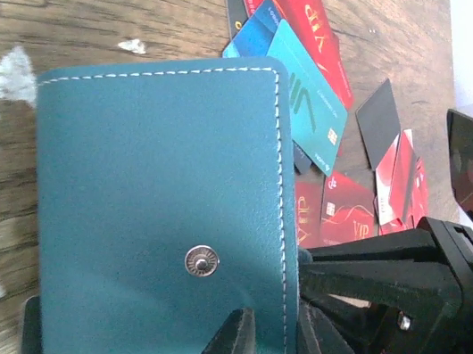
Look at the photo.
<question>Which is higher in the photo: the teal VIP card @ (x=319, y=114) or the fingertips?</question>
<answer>the teal VIP card @ (x=319, y=114)</answer>
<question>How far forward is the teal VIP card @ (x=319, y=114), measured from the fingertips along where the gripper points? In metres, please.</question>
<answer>roughly 0.15 metres</answer>
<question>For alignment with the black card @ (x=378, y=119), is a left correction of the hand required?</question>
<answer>no</answer>
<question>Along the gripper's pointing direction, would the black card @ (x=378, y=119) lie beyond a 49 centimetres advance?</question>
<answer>no</answer>
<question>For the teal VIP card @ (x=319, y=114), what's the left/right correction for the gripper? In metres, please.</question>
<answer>0.03 metres right</answer>
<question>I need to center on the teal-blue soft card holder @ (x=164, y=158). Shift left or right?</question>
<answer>left</answer>
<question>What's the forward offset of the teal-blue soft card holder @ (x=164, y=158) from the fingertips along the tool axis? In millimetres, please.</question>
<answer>roughly 14 millimetres</answer>
